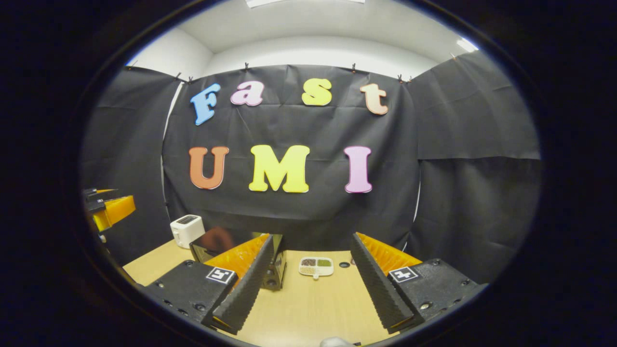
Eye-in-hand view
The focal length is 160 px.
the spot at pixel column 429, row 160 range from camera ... 71.0 centimeters
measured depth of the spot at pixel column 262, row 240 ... 13.4 centimeters
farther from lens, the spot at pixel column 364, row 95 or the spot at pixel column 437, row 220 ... the spot at pixel column 364, row 95
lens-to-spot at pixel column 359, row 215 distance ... 82.9 centimeters
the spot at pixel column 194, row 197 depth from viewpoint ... 82.1 centimeters
